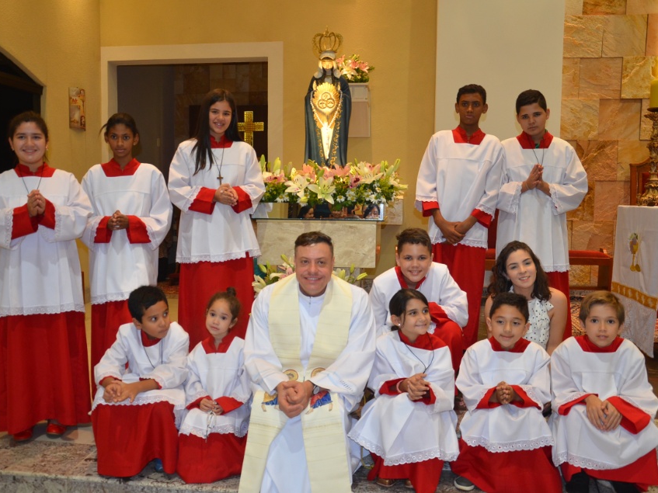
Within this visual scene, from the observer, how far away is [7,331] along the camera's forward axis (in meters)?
3.78

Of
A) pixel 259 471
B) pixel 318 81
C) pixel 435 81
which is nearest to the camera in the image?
pixel 259 471

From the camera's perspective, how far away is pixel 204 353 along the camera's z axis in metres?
3.58

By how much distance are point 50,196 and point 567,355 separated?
9.91ft

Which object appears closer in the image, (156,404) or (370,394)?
(156,404)

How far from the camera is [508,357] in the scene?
340cm

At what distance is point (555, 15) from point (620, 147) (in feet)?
6.38

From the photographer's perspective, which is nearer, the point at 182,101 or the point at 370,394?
the point at 370,394

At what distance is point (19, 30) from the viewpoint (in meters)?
6.80

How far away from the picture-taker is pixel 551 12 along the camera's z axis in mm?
7338

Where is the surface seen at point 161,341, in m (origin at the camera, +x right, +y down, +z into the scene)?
(-0.91, 0.52, 3.58)

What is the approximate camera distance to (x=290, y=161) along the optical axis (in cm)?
839

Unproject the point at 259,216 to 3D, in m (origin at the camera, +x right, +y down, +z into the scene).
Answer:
(-0.51, -0.22, 4.84)

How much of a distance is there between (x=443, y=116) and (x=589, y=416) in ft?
16.4

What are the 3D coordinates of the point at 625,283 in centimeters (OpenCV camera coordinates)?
(236, 30, 525)

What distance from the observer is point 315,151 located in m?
6.25

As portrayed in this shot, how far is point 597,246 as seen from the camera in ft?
27.4

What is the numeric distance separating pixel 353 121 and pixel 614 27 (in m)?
3.42

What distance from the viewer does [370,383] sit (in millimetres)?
3542

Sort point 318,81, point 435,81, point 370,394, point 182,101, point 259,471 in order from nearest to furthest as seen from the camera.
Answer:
1. point 259,471
2. point 370,394
3. point 318,81
4. point 435,81
5. point 182,101

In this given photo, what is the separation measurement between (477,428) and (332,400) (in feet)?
2.41

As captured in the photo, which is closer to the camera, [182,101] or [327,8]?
[327,8]

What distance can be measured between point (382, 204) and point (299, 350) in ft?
5.86
